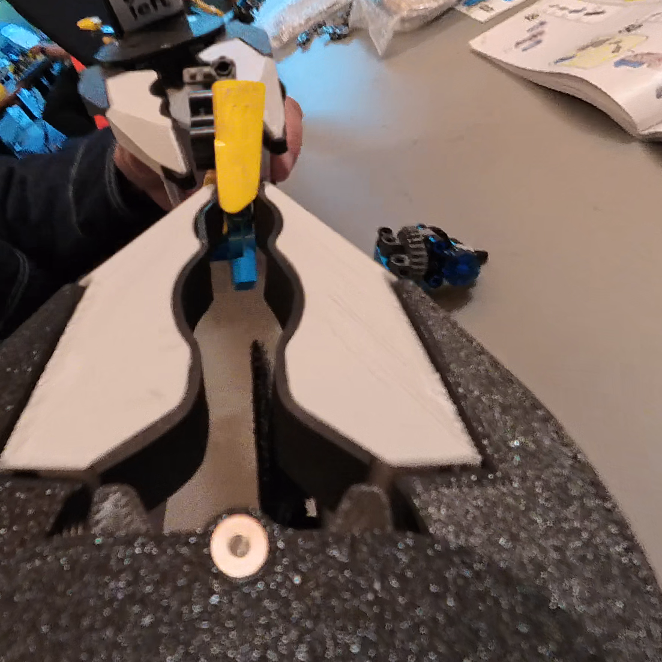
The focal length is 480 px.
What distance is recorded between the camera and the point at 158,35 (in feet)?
0.735

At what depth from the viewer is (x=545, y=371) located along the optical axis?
203mm

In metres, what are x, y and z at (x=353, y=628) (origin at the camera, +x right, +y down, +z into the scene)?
(0.001, 0.027, 0.053)

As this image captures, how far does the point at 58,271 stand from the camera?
0.407 metres

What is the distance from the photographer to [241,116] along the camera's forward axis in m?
0.124

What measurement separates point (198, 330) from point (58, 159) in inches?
8.51

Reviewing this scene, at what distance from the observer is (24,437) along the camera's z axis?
0.064 metres

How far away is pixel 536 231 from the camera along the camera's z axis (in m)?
0.241

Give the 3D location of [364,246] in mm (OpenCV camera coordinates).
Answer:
(17, -52, 286)

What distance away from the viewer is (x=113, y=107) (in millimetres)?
178

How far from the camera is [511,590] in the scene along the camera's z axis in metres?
0.058

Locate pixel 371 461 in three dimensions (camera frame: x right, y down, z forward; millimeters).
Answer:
(4, 16, 70)

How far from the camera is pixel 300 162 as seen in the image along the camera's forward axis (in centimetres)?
38.0
